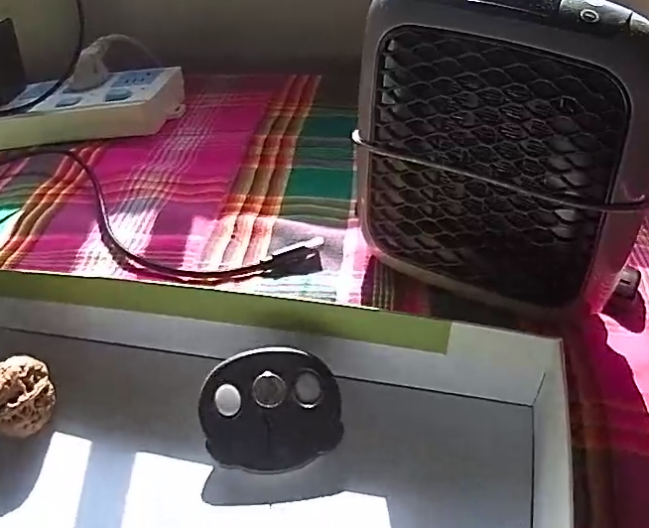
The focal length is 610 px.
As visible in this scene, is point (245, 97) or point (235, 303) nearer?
point (235, 303)

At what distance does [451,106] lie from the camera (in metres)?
0.212

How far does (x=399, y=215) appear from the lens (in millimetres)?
243

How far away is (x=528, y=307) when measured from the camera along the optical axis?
232 mm

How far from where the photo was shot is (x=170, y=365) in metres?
0.227

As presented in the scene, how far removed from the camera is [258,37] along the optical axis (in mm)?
533

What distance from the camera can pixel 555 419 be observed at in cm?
17.4

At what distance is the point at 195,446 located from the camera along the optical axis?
0.198 metres

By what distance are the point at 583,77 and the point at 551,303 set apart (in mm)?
89

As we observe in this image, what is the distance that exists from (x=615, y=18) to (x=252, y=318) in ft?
0.534

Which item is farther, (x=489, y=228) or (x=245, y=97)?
(x=245, y=97)

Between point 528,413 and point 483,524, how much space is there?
0.049 m

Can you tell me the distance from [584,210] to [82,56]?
37.7cm

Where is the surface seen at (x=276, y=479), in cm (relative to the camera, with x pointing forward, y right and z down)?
(18.6, -1.6, 6.9)

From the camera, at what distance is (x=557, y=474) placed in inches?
6.20

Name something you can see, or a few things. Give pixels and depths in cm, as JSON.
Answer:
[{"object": "box", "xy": [552, 439], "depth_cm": 17.2}]

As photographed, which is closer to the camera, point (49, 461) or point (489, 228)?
point (49, 461)

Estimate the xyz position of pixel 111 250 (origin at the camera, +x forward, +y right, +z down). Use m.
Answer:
(0.292, -0.105, -0.009)
